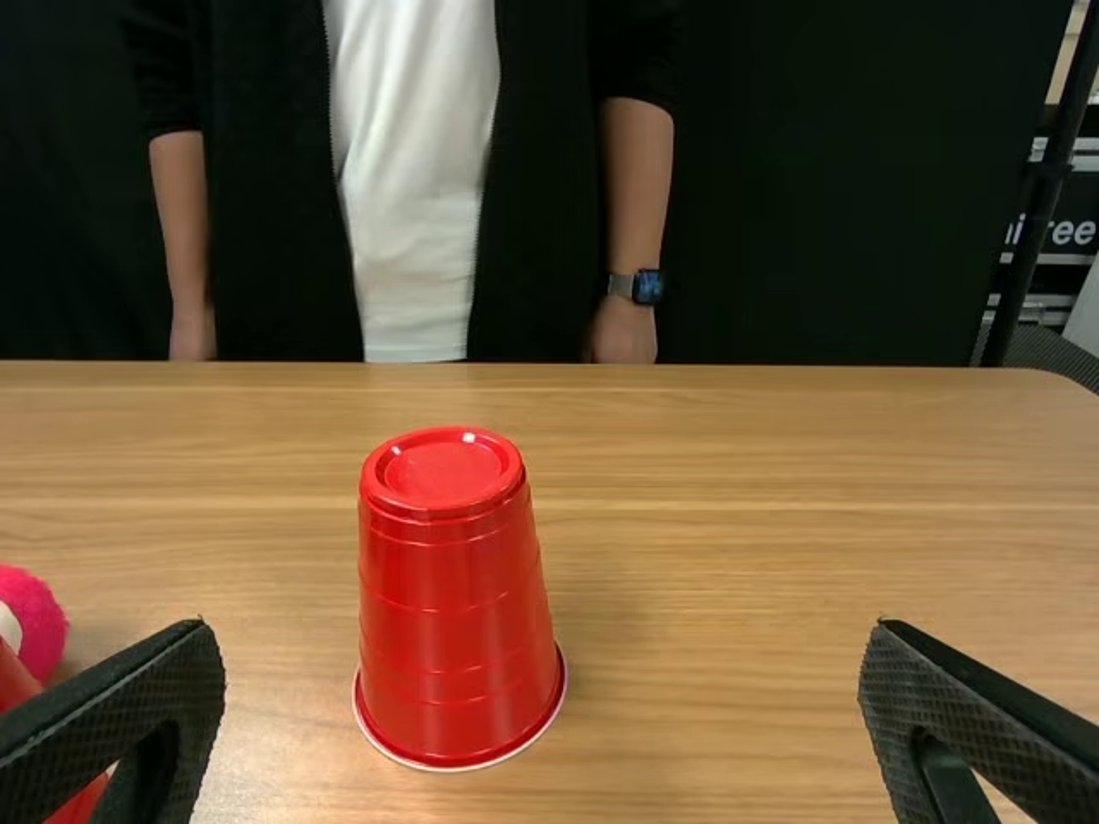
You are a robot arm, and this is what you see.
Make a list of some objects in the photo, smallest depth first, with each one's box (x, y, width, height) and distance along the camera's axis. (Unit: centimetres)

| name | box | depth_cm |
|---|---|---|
| red plastic cup | [354, 427, 213, 344] | 25.3 |
| pink plush toy | [0, 565, 69, 120] | 27.8 |

